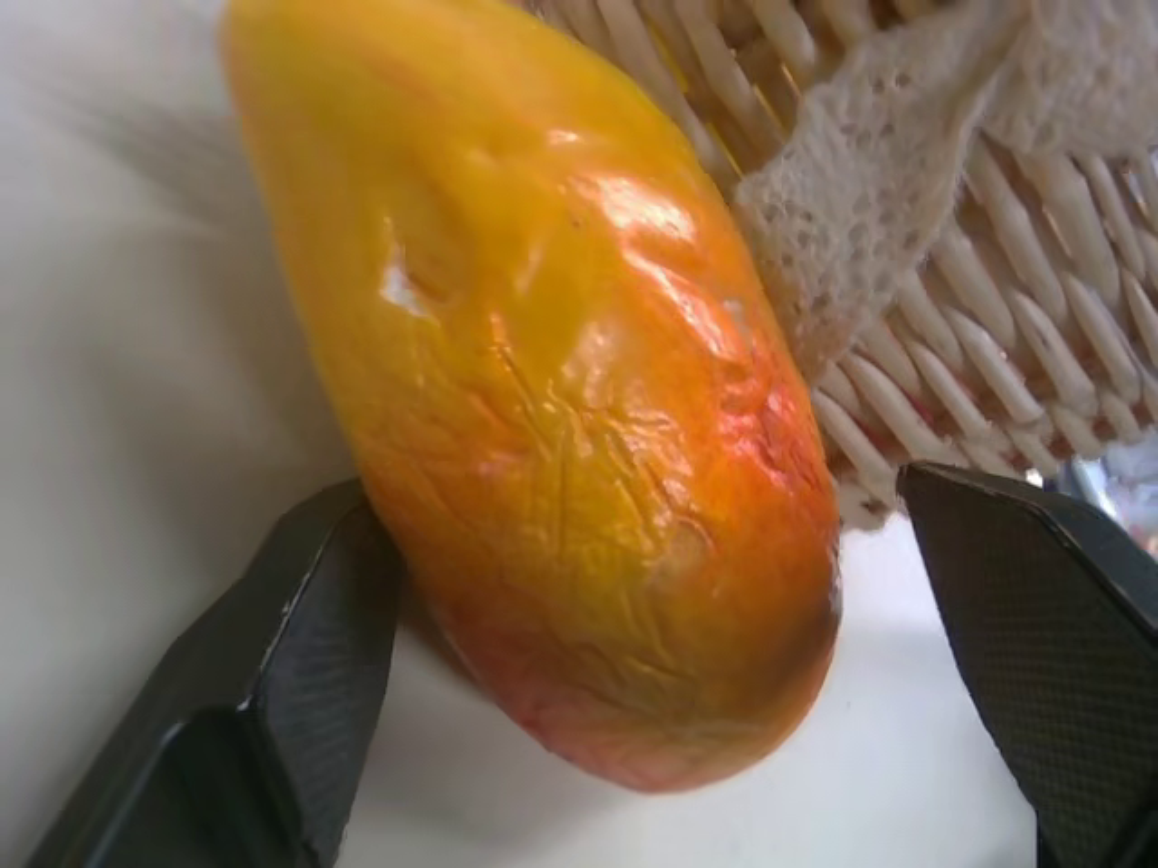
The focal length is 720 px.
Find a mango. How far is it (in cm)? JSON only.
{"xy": [561, 378], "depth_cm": 6.3}
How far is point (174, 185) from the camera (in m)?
0.095
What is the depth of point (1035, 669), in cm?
7.0
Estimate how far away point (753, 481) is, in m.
0.071
